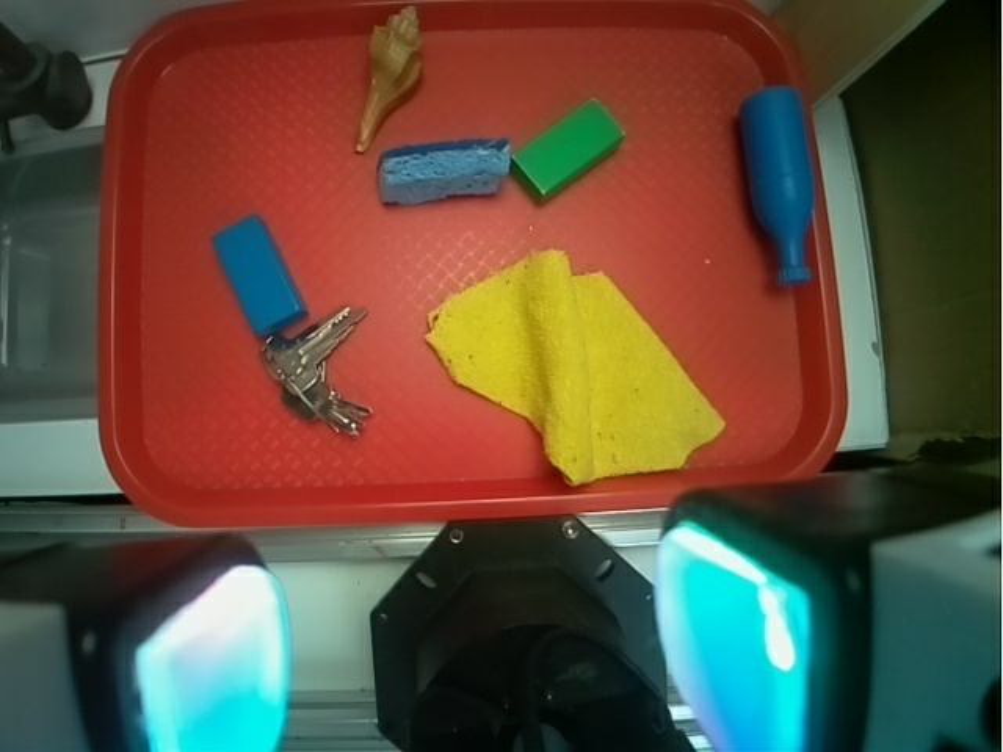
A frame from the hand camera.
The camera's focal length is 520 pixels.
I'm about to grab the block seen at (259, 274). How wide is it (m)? 0.032
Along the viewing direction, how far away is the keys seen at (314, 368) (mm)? 278
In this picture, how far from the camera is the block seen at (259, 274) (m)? 0.276
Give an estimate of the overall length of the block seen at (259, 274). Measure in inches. 2.5
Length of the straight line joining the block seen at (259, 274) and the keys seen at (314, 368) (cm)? 5.9
